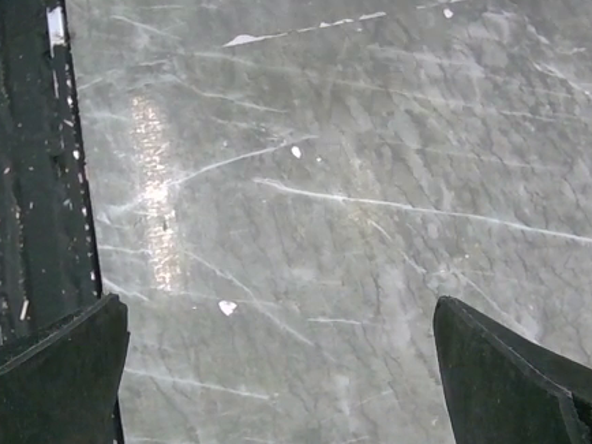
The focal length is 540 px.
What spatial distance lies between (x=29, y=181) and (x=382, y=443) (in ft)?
0.884

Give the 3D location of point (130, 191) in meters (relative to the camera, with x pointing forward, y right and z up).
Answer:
(0.340, -0.105, 0.019)

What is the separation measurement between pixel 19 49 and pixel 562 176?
0.366m

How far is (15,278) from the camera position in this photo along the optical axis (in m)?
0.325

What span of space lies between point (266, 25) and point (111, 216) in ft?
0.538

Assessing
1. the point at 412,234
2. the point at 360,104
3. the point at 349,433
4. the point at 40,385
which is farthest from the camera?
the point at 360,104

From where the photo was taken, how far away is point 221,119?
35.1cm

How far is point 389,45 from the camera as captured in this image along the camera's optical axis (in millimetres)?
362

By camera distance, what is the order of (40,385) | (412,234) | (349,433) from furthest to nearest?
(412,234) → (349,433) → (40,385)

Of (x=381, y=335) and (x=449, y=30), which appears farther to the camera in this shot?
(x=449, y=30)

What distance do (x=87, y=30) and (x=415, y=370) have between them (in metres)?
0.308

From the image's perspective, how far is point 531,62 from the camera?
14.06 inches

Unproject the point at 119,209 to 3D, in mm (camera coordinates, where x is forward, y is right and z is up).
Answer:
(337, -111, 8)

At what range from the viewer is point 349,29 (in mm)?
365

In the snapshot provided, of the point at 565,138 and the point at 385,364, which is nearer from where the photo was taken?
the point at 385,364

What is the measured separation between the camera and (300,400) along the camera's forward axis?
1.005 ft

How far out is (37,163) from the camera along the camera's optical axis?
0.344 metres

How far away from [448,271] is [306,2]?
0.670 feet

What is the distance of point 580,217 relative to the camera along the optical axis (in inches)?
13.01

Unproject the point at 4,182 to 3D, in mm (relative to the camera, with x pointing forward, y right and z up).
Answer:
(340, -185, 25)

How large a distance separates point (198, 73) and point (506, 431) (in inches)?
12.38

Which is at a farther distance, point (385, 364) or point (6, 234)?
point (6, 234)

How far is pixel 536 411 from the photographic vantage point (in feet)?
0.273
